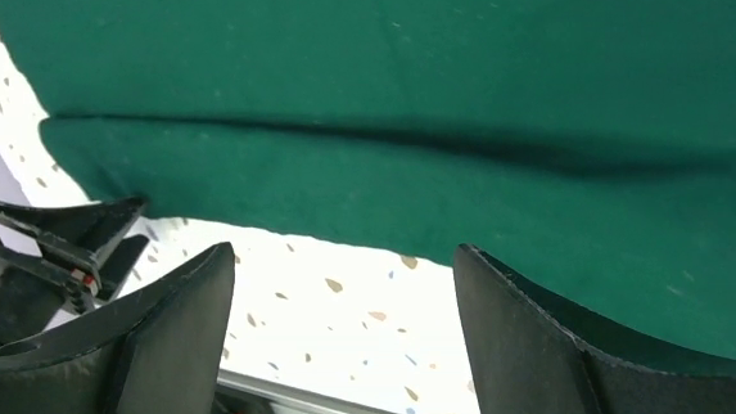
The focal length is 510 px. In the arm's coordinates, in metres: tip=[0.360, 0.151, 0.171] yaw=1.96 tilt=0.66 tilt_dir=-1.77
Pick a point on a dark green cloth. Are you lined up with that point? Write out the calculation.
Dark green cloth: pixel (407, 64)
Where the gripper would land if lowered vertically: (509, 98)
Offset right in the image ≈ -0.059 m
Offset up in the image ≈ 0.009 m
Image right, in the arm's axes = (cos(yaw), sin(yaw)) = (cos(1.96), sin(1.96)) = (-0.379, 0.925)
Image up, in the arm's axes = (-sin(yaw), cos(yaw)) = (-0.925, -0.379)
Move = offset right · image right + offset up · image up = -0.059 · (-0.379, 0.925) + 0.009 · (-0.925, -0.379) = (0.014, -0.058) m
Target = tip + move = (0.360, 0.151) + (0.014, -0.058) = (0.374, 0.093) m
Length of the move = √(0.014² + (-0.058)²) = 0.060 m
Lined up (within 0.02 m)? 0.060 ≥ 0.02, so no
